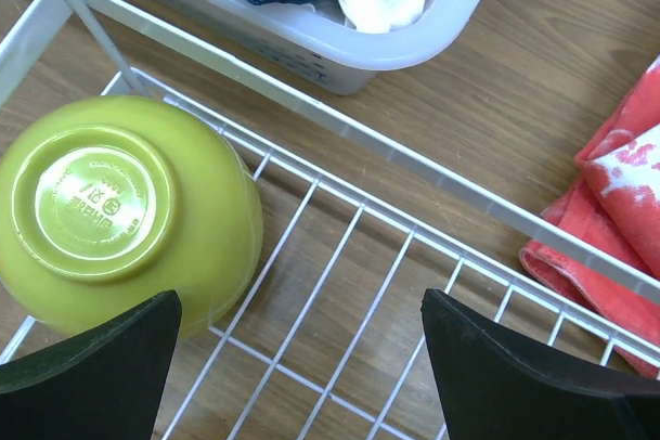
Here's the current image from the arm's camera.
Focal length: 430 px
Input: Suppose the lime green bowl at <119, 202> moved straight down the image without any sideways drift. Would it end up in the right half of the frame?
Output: no
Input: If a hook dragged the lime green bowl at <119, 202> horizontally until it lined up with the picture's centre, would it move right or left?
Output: right
